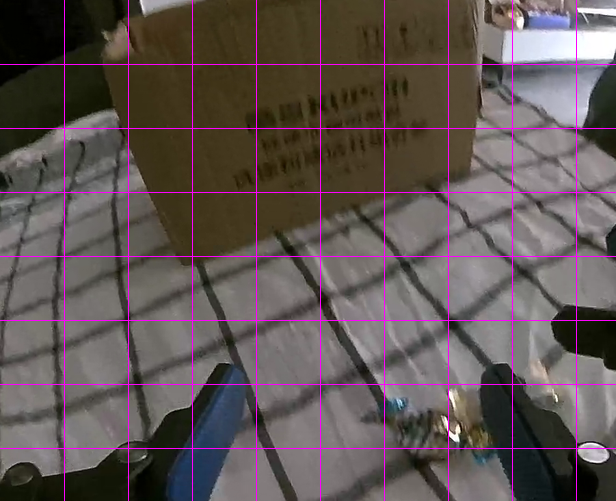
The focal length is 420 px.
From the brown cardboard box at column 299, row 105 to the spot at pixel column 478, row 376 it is 17.6 centimetres.
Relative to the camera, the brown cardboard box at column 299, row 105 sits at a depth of 23.0 centimetres.
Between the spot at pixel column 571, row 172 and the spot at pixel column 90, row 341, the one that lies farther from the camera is the spot at pixel column 571, row 172.
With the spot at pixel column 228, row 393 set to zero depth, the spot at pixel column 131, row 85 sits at 8.7 centimetres.
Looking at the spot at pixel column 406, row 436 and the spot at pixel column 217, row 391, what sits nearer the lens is the spot at pixel column 217, row 391.
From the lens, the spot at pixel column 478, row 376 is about 18.9 centimetres away.
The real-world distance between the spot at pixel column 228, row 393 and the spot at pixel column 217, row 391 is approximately 0.4 centimetres.
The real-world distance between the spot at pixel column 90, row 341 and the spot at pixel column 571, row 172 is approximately 38.5 centimetres.
